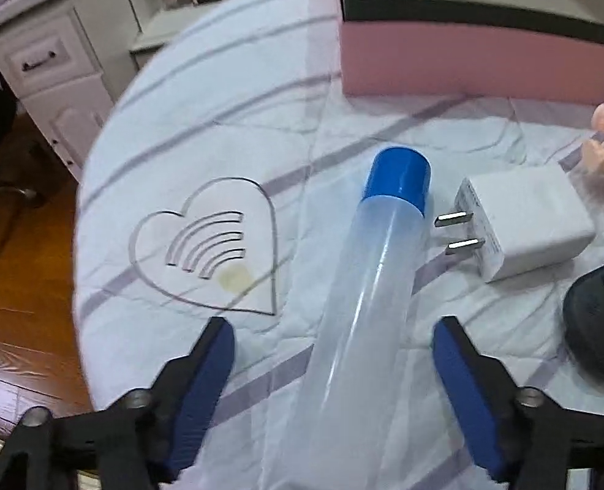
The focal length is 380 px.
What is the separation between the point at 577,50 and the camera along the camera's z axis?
0.487ft

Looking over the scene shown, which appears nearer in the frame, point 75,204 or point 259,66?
point 259,66

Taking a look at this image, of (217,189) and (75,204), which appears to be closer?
(217,189)

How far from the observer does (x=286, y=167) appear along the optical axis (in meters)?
0.166

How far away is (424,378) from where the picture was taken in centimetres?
11.5

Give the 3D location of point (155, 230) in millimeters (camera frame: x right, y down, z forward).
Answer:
(-64, -6, 155)

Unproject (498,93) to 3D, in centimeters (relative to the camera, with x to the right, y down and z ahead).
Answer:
(11.3, -8.7, 18.4)

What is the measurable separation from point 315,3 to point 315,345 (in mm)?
263

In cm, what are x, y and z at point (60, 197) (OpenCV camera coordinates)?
(-88.3, -15.9, 116.3)

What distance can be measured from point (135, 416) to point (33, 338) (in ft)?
3.797

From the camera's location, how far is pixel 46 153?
1.295 metres

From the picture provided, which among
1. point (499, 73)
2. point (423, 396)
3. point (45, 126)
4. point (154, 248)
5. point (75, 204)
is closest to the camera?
point (423, 396)

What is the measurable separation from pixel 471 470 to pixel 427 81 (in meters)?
0.184

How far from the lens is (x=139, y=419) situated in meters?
0.072

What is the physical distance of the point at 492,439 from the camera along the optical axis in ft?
0.216

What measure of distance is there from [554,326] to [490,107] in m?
0.125

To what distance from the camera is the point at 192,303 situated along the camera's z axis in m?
0.137

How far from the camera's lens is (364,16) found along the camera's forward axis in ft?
0.506

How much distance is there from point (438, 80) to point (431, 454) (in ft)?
0.587

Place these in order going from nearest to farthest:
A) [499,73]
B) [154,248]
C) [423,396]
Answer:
1. [423,396]
2. [154,248]
3. [499,73]

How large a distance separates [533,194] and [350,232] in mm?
74

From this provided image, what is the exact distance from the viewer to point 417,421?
107 mm

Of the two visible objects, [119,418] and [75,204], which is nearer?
[119,418]
